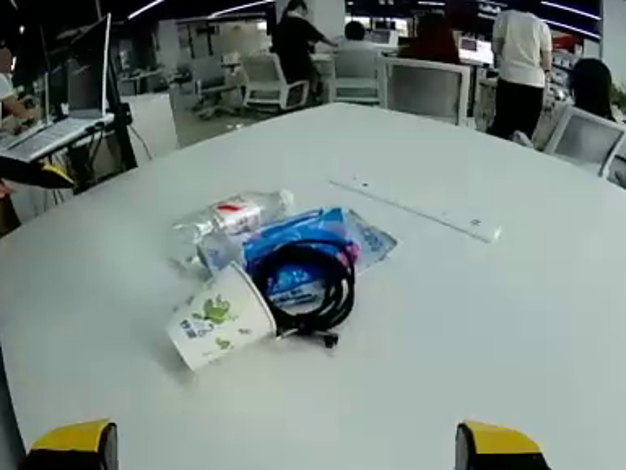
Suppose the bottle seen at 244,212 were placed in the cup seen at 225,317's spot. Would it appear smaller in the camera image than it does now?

no

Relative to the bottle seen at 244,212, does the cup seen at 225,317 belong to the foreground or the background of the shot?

the foreground

